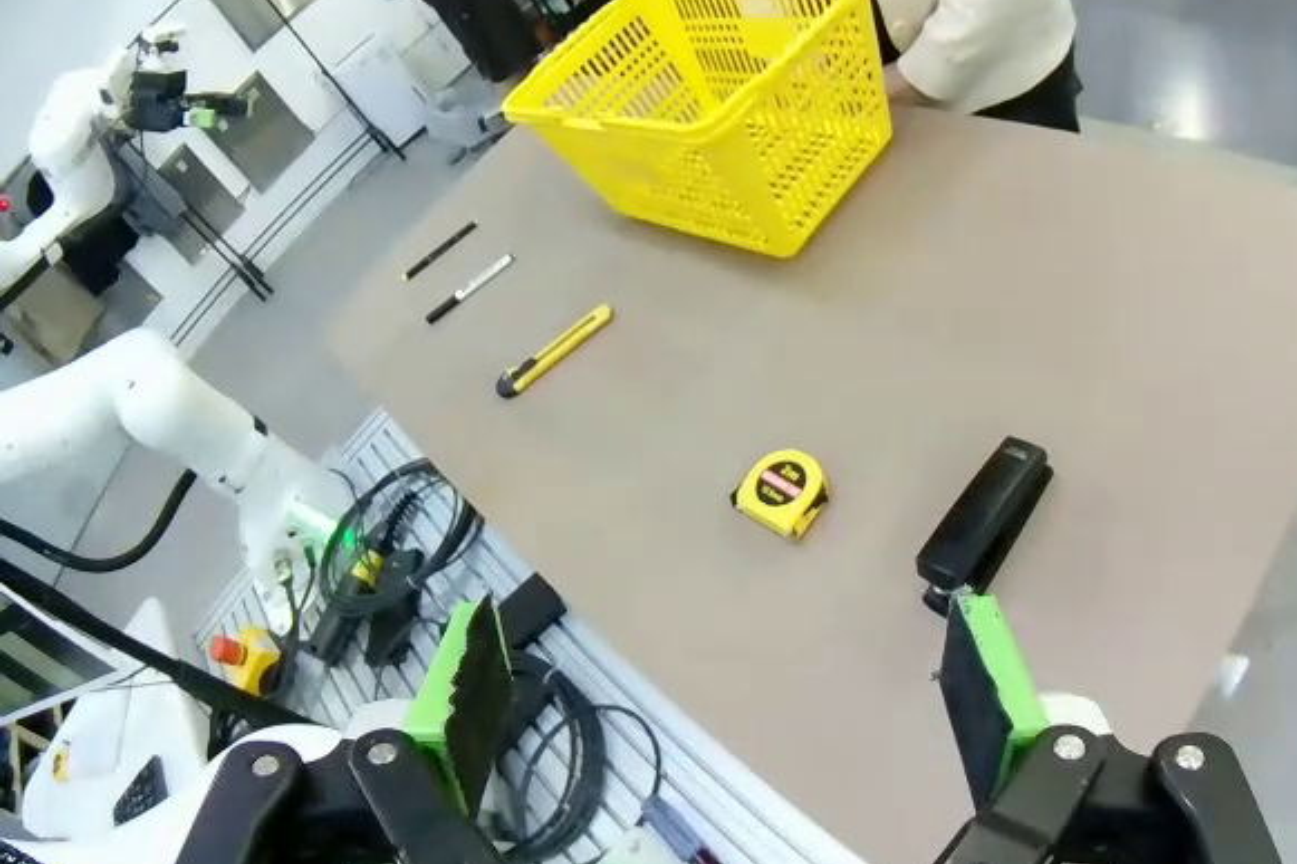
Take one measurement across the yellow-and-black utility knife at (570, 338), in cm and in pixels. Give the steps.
Actual size: about 14.7 cm
Edges: (498, 393), (612, 308)
Apparent size = sqrt((612 - 498)^2 + (393 - 308)^2) = 142 px
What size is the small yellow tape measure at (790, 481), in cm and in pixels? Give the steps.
Actual size: about 6.4 cm
Edges: (761, 526), (810, 453)
Apparent size = sqrt((810 - 761)^2 + (526 - 453)^2) = 88 px
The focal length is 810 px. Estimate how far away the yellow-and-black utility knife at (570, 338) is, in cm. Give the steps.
Distance = focal length * actual size / apparent size = 810 * 14.7 / 142 = 83.9 cm
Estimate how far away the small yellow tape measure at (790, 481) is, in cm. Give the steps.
Distance = focal length * actual size / apparent size = 810 * 6.4 / 88 = 58.9 cm
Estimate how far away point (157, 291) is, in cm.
363.2
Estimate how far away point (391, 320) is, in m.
1.044
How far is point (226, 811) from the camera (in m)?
0.076
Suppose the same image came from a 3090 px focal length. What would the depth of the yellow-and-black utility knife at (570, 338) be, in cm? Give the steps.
Distance = focal length * actual size / apparent size = 3090 * 14.7 / 142 = 319.9 cm
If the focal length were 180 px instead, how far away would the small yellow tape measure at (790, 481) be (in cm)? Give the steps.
Distance = focal length * actual size / apparent size = 180 * 6.4 / 88 = 13.1 cm
